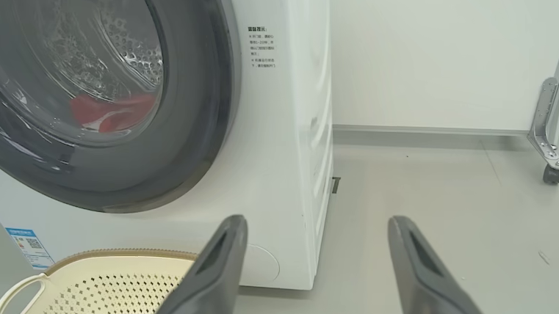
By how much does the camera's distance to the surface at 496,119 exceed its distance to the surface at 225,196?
46.4 centimetres.
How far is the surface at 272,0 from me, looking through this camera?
42.5 centimetres.
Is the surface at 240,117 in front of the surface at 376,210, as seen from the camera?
Yes.
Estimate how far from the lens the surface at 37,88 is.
59.0 centimetres.
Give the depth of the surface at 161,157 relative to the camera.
50.0 centimetres.
